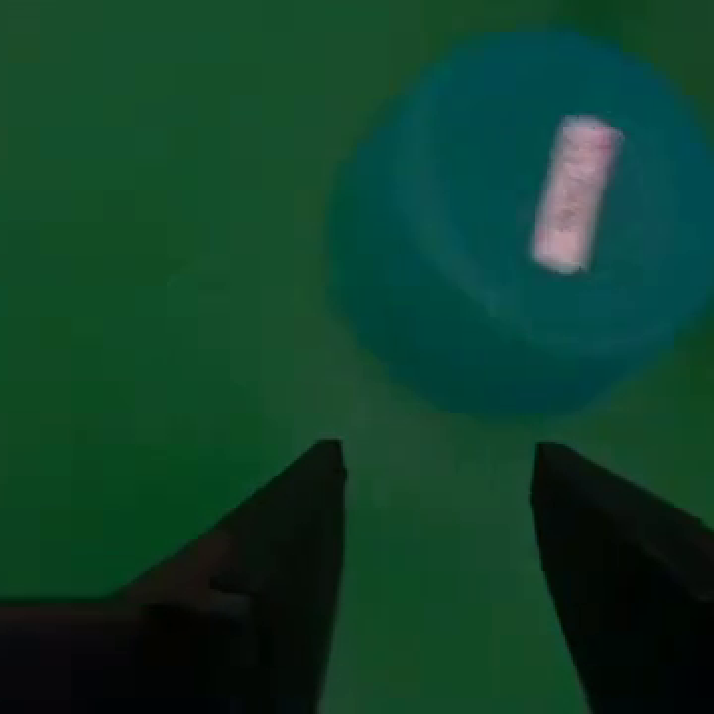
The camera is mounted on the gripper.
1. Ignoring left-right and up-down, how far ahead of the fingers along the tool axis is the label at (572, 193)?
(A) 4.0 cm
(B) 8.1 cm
(B)
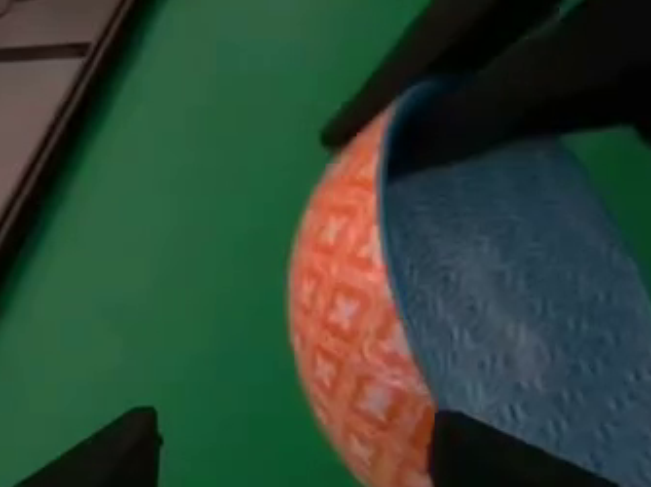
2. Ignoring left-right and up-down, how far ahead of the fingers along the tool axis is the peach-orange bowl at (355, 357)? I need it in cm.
2.0 cm
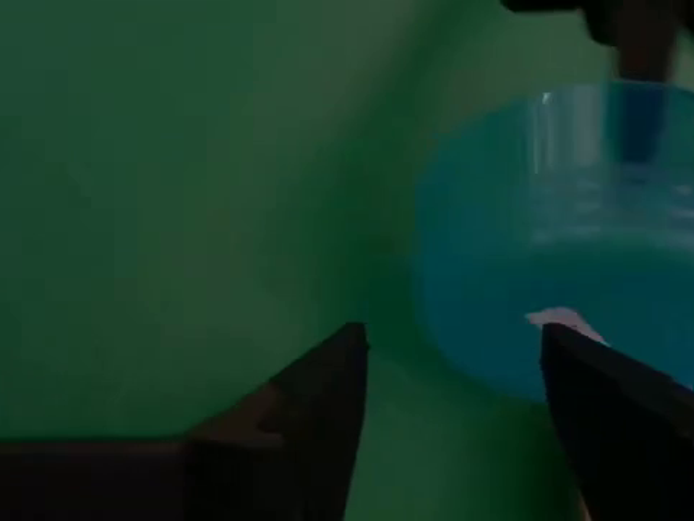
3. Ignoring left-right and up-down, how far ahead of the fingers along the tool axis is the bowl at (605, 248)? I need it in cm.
0.8 cm
